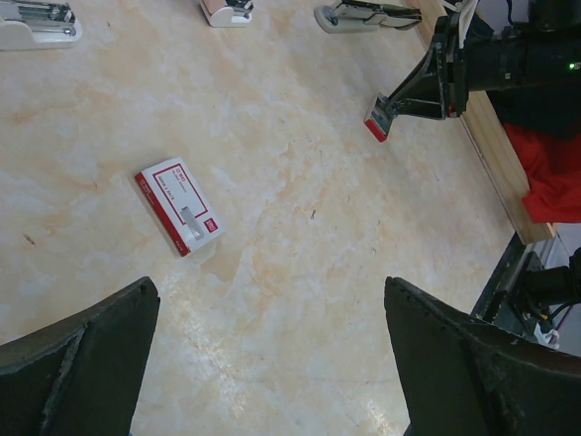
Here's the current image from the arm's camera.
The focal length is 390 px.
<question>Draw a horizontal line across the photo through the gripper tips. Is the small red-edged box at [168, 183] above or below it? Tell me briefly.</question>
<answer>The small red-edged box at [168, 183] appears above the gripper tips in the photo.</answer>
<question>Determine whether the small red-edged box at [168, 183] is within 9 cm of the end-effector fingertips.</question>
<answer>nope</answer>
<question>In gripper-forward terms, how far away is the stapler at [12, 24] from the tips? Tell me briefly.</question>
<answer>Around 17.1 cm to go.</answer>
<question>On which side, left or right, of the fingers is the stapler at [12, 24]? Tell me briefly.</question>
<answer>It's left for the stapler at [12, 24].</answer>
